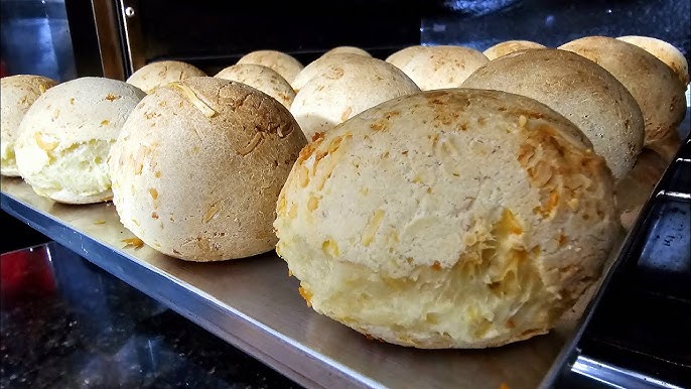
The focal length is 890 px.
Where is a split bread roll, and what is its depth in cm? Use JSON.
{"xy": [446, 219], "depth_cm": 18.0}
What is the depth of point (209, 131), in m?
0.237
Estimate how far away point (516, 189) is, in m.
0.178
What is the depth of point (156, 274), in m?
0.244
